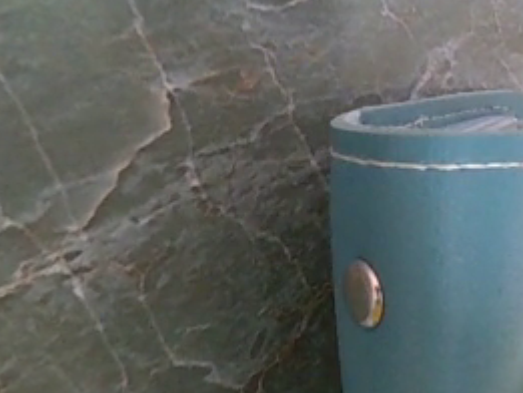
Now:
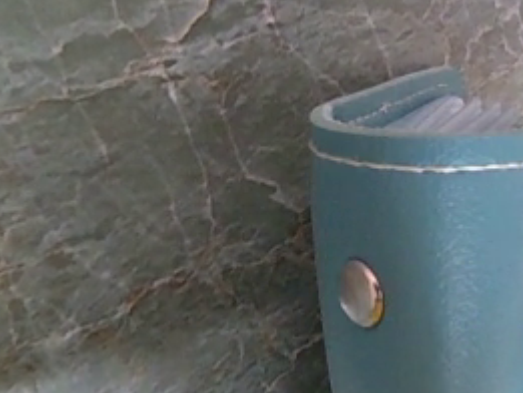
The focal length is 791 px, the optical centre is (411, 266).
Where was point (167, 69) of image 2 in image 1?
[69, 263]
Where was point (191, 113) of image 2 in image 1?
[102, 307]
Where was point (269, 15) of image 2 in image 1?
[193, 177]
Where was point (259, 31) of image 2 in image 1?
[182, 198]
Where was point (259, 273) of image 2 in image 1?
out of view
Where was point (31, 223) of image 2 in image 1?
out of view
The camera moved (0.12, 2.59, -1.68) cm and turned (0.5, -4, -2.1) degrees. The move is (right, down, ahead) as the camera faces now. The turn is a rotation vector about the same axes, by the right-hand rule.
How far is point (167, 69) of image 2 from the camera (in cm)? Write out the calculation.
Same point in image 1: (69, 263)
Lens distortion: small
With the camera's turn undone = (69, 263) rotated by (-0.5, 4, 2.1) degrees = (133, 259)
Parallax in y = 259 − 69 = 190 px
Pixels from centre = 259 − 266 = -7 px
Depth = (focal length × move down − pixels from centre × move ahead) ÷ parallax = (791 × 2.59 − (-7) × (-1.68)) ÷ 190 = (2048.69 − 11.76) ÷ 190 = 2036.93 ÷ 190 = 10.7 cm
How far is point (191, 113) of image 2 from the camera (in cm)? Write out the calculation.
Same point in image 1: (102, 307)
Lens distortion: small
With the camera's turn undone = (102, 307) rotated by (-0.5, 4, 2.1) degrees = (163, 303)
Parallax in y = 303 − 113 = 190 px
Pixels from centre = 303 − 266 = 37 px
Depth = (focal length × move down − pixels from centre × move ahead) ÷ parallax = (791 × 2.59 − 37 × (-1.68)) ÷ 190 = (2048.69 − (-62.16)) ÷ 190 = 2110.85 ÷ 190 = 11.1 cm
